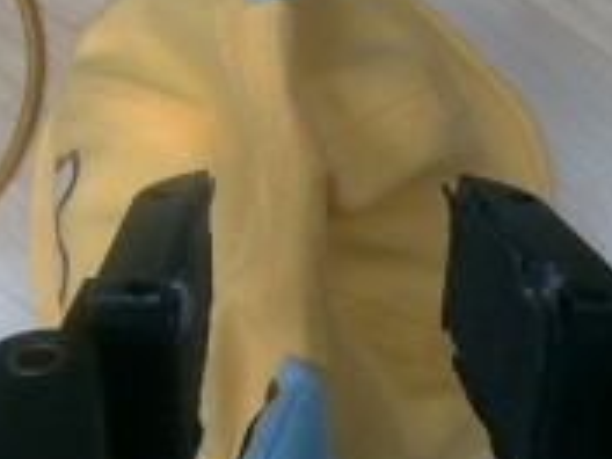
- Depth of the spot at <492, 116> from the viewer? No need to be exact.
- 27 cm
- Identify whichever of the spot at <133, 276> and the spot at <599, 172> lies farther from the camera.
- the spot at <599, 172>
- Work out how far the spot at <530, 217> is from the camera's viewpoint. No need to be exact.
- 9 cm
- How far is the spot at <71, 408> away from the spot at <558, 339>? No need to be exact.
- 5 cm
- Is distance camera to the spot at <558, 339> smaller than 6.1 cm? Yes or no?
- no
